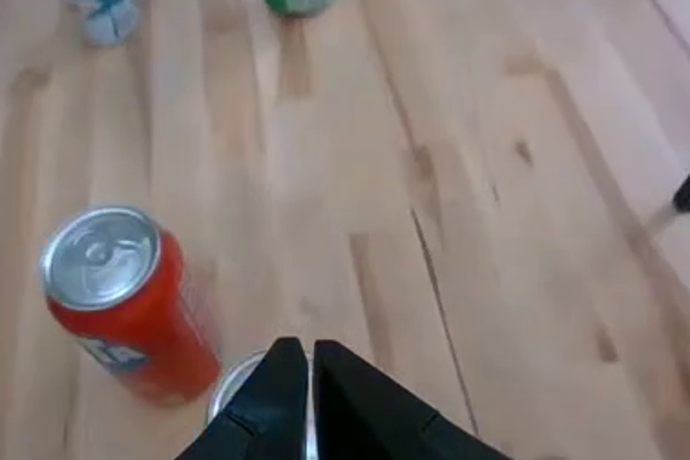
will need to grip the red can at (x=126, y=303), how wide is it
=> 60 mm
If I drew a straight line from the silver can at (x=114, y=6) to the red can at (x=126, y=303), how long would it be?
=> 344 mm
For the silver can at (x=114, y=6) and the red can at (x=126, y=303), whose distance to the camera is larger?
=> the silver can
